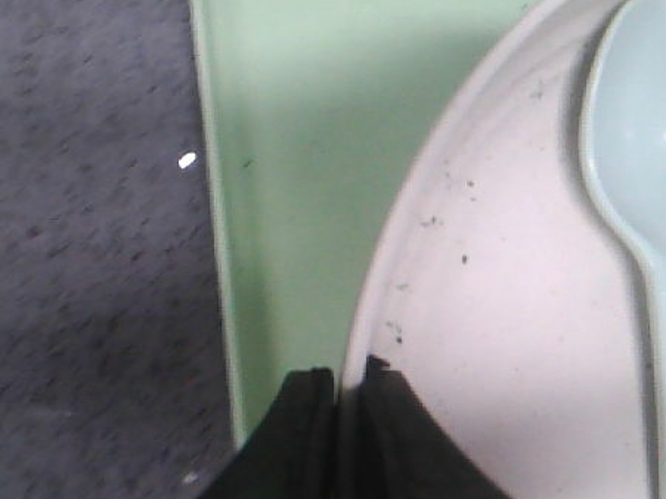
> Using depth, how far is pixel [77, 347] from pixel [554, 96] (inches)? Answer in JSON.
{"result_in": 6.1}
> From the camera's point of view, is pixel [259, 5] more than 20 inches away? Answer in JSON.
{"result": false}
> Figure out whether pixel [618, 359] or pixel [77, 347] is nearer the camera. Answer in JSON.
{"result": "pixel [618, 359]"}
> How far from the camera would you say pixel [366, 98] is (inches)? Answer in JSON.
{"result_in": 10.5}
